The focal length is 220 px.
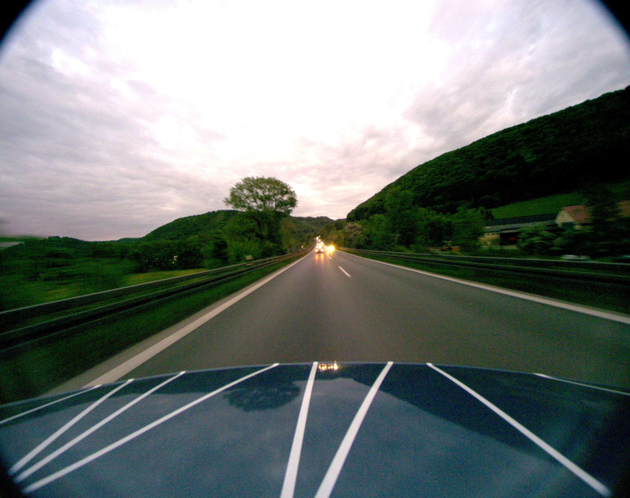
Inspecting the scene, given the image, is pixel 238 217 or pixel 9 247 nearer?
pixel 9 247

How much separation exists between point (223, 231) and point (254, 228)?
6.90 m

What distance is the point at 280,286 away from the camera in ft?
32.8

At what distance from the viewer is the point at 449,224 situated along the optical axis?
5498 cm

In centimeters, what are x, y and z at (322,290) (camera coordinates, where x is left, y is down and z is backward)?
(-23, 152, -863)

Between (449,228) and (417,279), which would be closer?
(417,279)

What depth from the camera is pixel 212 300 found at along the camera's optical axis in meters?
6.96

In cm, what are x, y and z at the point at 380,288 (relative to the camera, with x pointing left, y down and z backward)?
(-257, 144, -878)

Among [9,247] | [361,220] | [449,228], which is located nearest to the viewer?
[9,247]

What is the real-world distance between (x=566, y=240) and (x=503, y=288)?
63.5 metres

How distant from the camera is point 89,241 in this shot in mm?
15247

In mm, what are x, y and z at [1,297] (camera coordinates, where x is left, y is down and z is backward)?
(9178, 1352, -6452)

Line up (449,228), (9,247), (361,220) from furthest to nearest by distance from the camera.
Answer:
(361,220) > (449,228) > (9,247)

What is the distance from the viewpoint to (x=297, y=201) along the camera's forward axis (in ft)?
159

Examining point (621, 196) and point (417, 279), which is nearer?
point (417, 279)

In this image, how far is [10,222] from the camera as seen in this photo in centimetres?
939

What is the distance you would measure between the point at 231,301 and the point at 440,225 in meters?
62.6

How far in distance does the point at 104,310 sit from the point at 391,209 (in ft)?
119

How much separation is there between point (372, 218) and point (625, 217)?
49265mm

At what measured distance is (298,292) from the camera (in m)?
8.44

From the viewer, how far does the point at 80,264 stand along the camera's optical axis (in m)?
15.5

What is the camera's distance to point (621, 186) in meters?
39.8

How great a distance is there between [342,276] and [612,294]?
9366mm
